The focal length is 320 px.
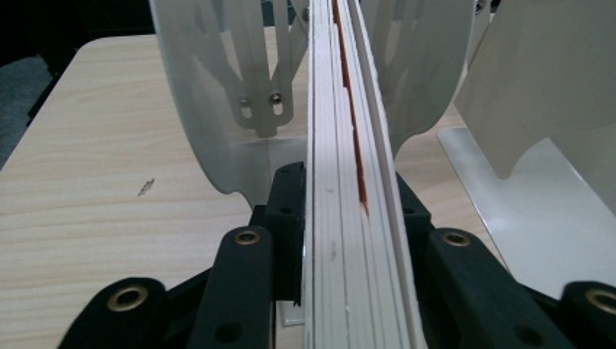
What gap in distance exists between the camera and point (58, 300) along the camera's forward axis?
17.3 centimetres

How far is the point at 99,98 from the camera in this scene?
28.2 cm

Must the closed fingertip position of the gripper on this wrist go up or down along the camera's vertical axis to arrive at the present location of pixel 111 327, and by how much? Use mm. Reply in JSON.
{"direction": "down", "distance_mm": 18}

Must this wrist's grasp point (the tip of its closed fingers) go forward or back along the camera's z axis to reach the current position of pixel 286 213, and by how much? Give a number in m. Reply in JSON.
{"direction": "back", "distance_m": 0.032}

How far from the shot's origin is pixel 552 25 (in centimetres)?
14.8

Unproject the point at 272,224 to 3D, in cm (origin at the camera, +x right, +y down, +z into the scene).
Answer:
(-0.9, 1.3, 8.0)

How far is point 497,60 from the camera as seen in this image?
18.9 cm

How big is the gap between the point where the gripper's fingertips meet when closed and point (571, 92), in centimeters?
12.2

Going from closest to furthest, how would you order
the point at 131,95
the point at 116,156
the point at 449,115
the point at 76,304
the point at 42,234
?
the point at 76,304 → the point at 42,234 → the point at 116,156 → the point at 449,115 → the point at 131,95

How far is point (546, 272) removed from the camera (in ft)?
0.587

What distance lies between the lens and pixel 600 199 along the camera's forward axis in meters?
0.208

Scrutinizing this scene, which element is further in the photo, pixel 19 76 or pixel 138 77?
pixel 19 76

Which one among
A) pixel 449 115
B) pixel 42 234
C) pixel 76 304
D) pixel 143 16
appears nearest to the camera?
pixel 76 304

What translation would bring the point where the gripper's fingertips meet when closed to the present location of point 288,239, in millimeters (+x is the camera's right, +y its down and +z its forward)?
(-15, 9, -35)

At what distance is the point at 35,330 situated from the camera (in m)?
0.164

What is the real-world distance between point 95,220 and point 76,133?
96mm

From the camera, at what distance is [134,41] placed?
13.45 inches

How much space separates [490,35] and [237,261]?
207 mm

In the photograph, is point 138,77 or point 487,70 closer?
point 487,70

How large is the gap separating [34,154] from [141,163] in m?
0.087

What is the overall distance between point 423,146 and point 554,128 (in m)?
0.094

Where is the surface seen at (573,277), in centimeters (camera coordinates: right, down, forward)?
(15.0, 5.8, 17.7)

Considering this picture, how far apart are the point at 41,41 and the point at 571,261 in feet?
4.815

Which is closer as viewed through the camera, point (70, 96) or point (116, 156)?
point (116, 156)

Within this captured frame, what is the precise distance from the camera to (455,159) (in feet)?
0.767

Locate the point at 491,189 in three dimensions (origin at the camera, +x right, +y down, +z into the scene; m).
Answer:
(0.126, 0.010, 0.216)
